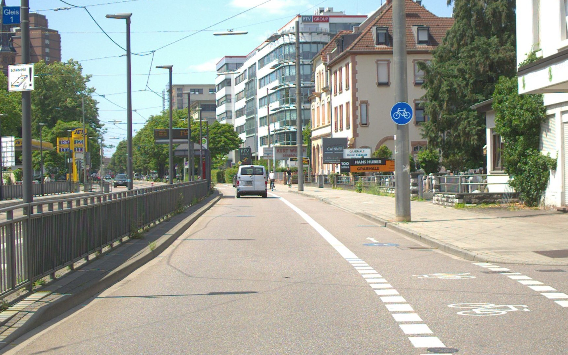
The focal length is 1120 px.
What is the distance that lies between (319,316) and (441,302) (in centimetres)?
162

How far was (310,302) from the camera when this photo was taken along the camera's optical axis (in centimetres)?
1235

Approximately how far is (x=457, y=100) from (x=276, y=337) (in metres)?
45.7

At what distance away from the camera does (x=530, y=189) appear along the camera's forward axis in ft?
112

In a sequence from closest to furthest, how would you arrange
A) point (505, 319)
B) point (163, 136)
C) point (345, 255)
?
point (505, 319) < point (345, 255) < point (163, 136)

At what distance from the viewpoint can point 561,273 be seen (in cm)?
1514

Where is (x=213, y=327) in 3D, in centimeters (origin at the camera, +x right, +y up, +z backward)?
(-66, -140, -1056)

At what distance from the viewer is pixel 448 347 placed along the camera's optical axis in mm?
9280

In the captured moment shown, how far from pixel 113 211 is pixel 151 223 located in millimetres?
6114

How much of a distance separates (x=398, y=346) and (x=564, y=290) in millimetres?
4291

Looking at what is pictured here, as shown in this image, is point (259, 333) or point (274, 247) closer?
point (259, 333)

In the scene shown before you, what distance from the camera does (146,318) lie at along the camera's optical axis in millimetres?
11130

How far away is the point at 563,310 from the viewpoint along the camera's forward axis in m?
11.3

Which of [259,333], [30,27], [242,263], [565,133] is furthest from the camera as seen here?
[565,133]

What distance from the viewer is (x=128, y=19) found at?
942 inches

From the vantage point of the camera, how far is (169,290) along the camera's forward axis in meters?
13.7

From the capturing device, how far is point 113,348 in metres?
9.26

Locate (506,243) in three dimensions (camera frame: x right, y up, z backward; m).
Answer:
(4.13, -1.22, -20.87)

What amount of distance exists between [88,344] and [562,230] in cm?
1643

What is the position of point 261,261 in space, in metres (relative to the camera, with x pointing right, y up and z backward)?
(-0.37, -1.36, -18.17)

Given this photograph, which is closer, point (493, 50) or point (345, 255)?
point (345, 255)

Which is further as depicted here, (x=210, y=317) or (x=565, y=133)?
(x=565, y=133)

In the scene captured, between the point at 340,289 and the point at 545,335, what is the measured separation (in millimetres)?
3897
